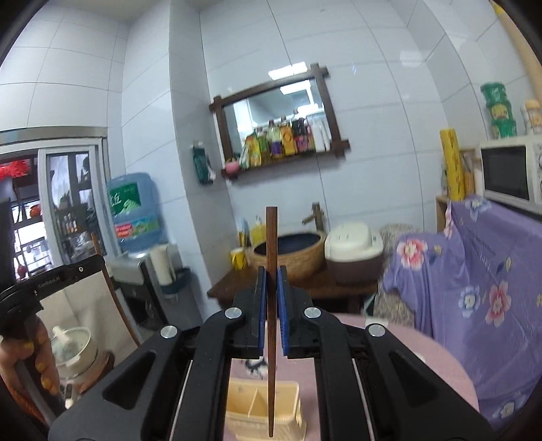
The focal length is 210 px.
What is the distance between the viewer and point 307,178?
116.6 cm

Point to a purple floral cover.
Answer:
(474, 271)

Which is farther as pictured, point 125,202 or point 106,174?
point 106,174

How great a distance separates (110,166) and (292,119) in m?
1.13

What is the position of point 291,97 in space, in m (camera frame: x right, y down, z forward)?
(0.122, -0.724, 1.094)

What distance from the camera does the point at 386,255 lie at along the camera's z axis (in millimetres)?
801

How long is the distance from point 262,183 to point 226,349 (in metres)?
1.22

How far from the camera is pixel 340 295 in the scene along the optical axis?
750 mm

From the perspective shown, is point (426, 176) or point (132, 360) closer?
point (132, 360)

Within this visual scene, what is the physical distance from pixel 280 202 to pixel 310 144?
393mm

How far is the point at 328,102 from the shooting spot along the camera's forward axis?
1.00 metres

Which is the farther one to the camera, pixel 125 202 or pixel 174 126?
pixel 174 126

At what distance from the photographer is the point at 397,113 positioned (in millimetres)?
917

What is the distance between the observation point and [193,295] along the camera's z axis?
1095 mm

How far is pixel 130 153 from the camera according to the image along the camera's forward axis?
3.402 ft

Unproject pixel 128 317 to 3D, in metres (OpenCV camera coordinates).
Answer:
(-0.832, 0.577, 0.909)

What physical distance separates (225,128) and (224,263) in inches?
33.01

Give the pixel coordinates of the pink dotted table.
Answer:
(437, 360)

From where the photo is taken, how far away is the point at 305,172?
3.815 feet
